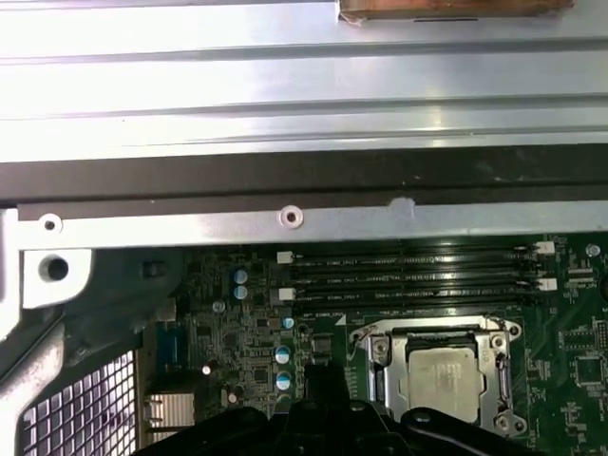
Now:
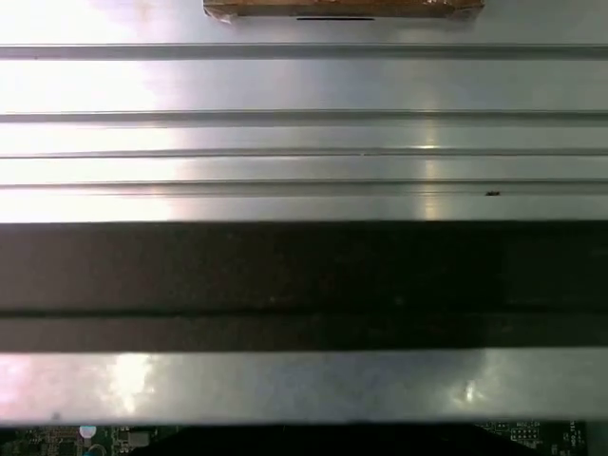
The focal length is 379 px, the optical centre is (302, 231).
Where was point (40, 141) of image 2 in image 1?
[200, 128]
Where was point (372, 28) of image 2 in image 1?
[475, 26]
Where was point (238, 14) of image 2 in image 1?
[368, 18]
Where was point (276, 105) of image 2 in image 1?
[398, 94]
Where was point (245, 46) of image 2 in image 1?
[370, 44]
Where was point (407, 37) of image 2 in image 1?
[504, 34]
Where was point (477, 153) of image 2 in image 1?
[563, 130]
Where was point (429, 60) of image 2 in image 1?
[523, 53]
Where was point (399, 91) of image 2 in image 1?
[498, 80]
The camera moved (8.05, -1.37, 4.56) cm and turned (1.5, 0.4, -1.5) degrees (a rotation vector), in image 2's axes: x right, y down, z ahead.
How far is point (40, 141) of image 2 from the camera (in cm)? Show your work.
Same point in image 1: (200, 128)
Lens distortion: small
With the camera's turn undone = (200, 128) rotated by (-1.5, -0.4, 1.5) degrees = (200, 136)
Disparity in x = 200 − 40 = 160 px
Pixels from centre = 200 − 302 = -102 px
Depth = (focal length × move right − pixels from centre × move ahead) / disparity = (379 × 8.05 − (-102) × 4.56) / 160 = (3050.95 − (-465.12)) / 160 = 3516.07 / 160 = 22.0 cm
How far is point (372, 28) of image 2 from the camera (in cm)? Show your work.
Same point in image 1: (475, 26)
Lens distortion: small
With the camera's turn undone = (475, 26) rotated by (-1.5, -0.4, 1.5) degrees = (475, 44)
Disparity in x = 475 − 372 = 103 px
Pixels from centre = 475 − 302 = 173 px
Depth = (focal length × move right − pixels from centre × move ahead) / disparity = (379 × 8.05 − 173 × 4.56) / 103 = (3050.95 − 788.88) / 103 = 2262.07 / 103 = 22.0 cm
